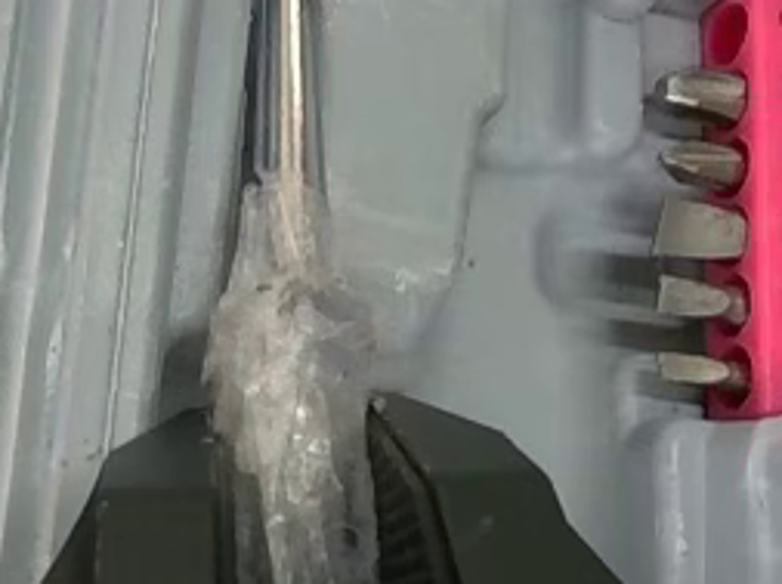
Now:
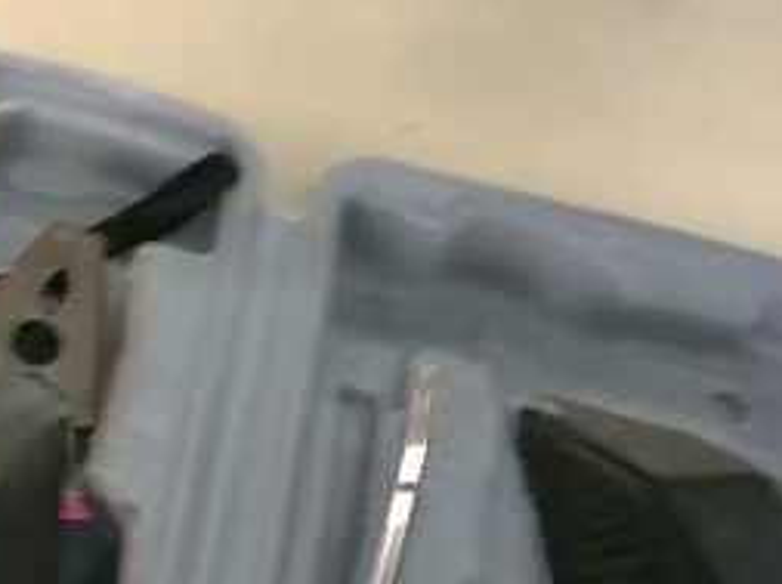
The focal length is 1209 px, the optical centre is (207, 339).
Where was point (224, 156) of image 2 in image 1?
out of view
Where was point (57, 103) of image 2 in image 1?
out of view
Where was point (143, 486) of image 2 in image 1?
out of view
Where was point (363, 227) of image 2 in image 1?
out of view
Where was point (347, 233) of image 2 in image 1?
out of view
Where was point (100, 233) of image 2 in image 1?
out of view
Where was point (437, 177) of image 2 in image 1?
out of view
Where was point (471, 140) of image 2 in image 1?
out of view
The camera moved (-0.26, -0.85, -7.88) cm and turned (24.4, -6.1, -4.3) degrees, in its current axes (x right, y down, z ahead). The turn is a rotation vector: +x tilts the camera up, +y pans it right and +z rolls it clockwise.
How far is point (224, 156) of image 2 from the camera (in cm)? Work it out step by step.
Match in image 1: out of view, so can't triangulate
Estimated depth ≈ 23.7 cm
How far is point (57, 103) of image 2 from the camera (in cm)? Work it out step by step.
Match in image 1: out of view, so can't triangulate
Estimated depth ≈ 24.2 cm
